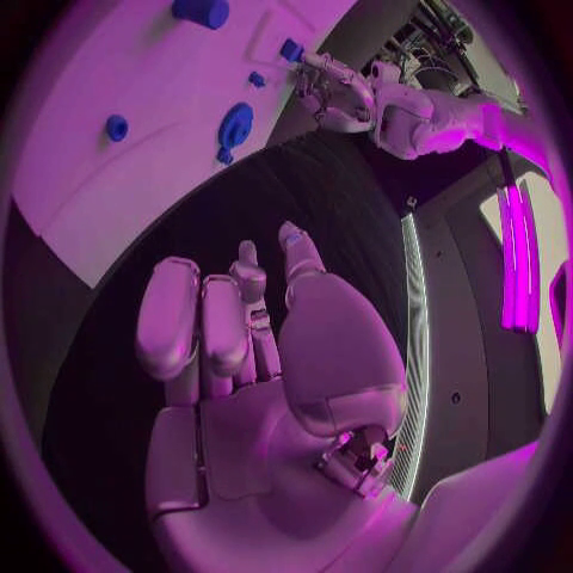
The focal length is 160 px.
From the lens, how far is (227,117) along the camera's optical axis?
15.1 centimetres

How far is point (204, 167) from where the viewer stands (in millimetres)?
193

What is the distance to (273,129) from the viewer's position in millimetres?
288

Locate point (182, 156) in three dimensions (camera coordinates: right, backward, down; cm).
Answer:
(-11.4, -13.9, -11.8)

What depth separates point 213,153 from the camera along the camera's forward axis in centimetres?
18.6

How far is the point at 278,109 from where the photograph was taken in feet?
0.768

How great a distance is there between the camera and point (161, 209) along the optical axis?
6.50 inches

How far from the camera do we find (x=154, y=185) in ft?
0.423

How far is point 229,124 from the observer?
0.156 metres

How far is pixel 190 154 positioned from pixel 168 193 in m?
0.048

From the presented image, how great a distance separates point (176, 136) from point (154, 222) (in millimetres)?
98

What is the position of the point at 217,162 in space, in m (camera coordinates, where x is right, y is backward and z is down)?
(-0.101, -0.214, -0.156)

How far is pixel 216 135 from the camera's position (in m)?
0.164

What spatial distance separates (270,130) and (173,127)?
243mm

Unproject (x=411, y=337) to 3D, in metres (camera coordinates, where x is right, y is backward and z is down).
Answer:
(1.615, -1.596, 0.512)
